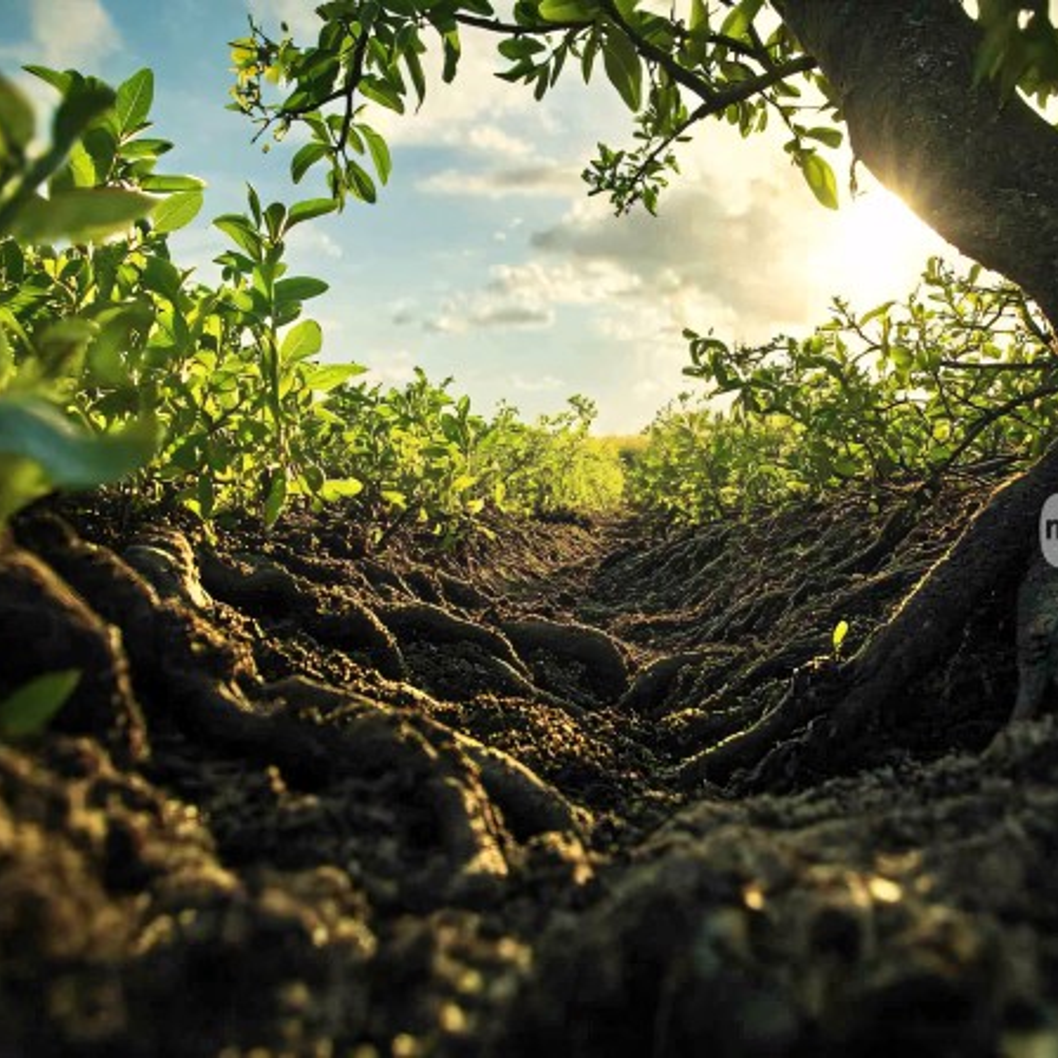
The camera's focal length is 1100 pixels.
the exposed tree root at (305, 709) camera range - 30 inches.
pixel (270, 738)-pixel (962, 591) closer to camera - Pixel (270, 738).
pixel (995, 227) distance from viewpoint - 41 inches.
